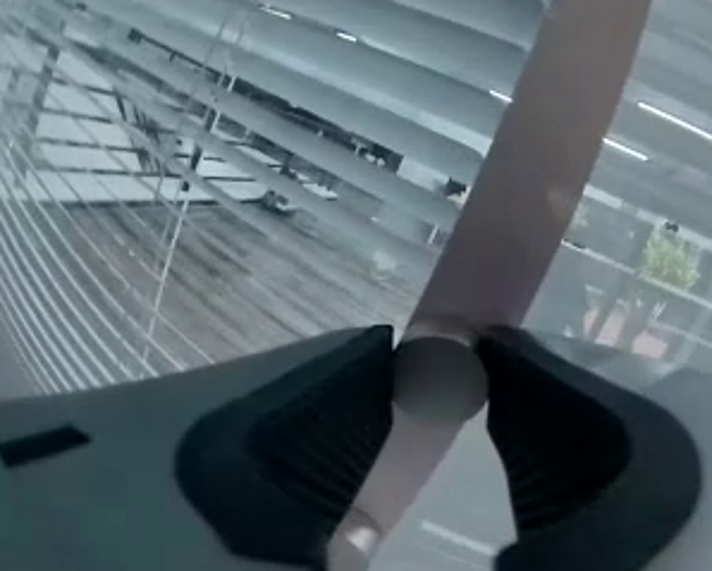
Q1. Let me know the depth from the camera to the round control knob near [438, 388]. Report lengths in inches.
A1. Maybe 4.5 in.

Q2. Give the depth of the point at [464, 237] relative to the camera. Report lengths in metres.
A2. Depth: 0.104 m.

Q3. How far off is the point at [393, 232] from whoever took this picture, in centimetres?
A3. Depth: 15.6 cm.

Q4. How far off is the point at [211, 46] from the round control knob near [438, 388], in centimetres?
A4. Best guess: 19.6 cm.

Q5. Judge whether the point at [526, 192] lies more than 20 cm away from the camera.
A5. no

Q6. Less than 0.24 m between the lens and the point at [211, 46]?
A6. yes

